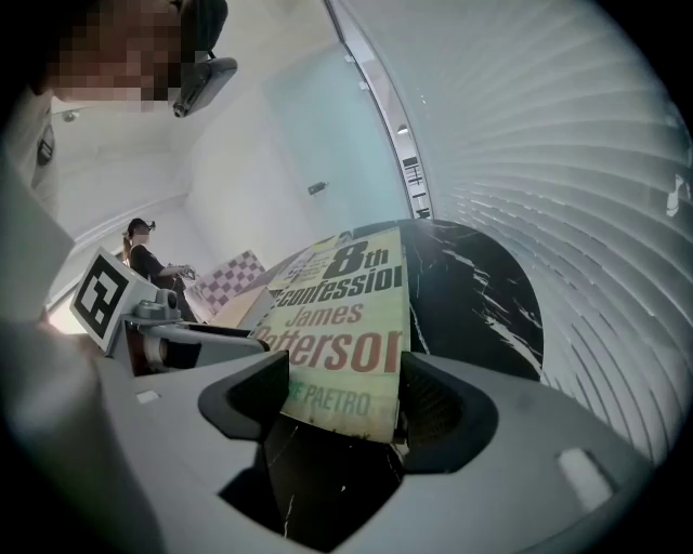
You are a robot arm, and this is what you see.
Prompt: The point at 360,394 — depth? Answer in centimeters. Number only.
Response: 7

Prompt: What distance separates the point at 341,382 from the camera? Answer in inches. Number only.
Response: 3

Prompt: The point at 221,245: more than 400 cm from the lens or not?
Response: No

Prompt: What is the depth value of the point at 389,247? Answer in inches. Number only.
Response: 6

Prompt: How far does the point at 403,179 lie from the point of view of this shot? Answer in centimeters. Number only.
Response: 133

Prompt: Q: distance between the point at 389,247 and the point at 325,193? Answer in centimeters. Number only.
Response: 157

